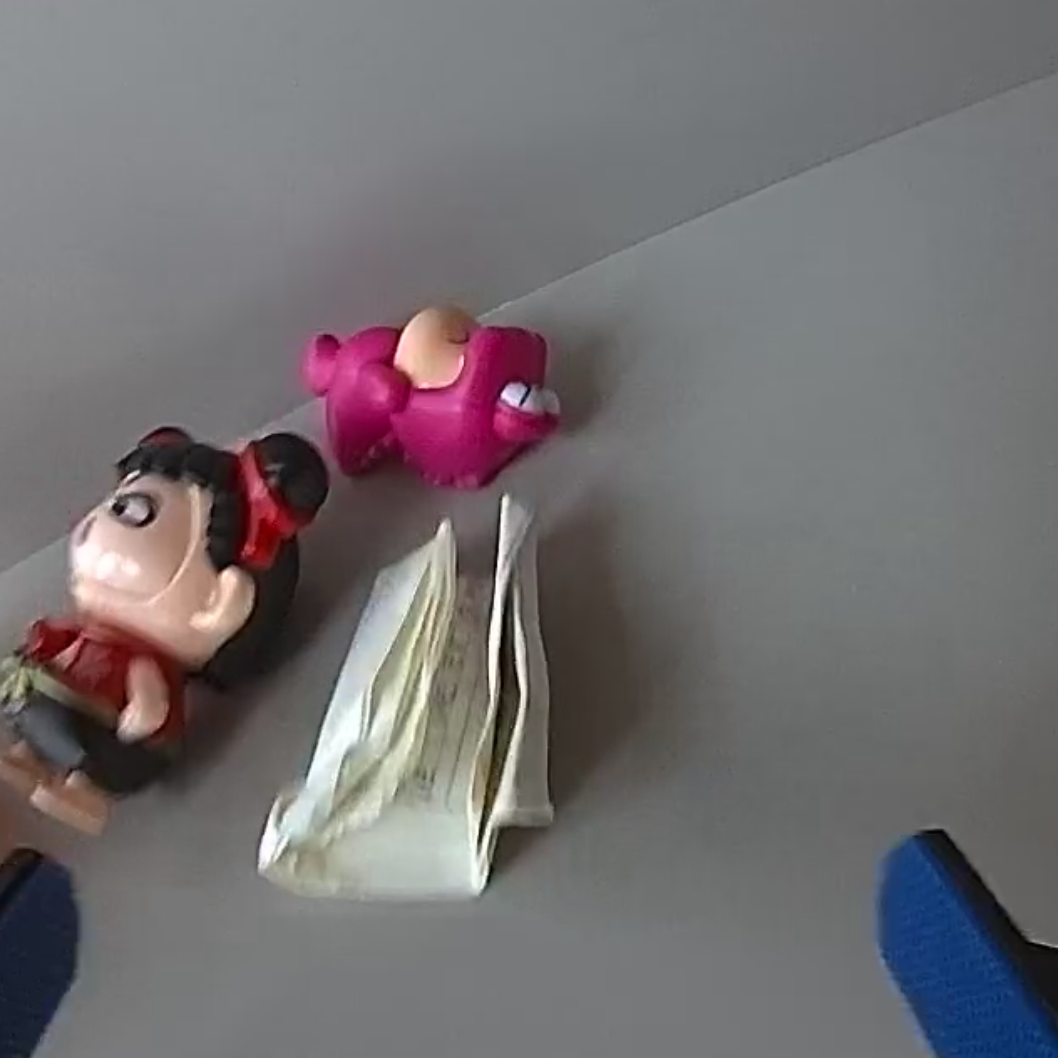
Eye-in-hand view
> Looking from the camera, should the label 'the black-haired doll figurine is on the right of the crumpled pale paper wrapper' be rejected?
yes
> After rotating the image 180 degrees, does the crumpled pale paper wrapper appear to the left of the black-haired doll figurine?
yes
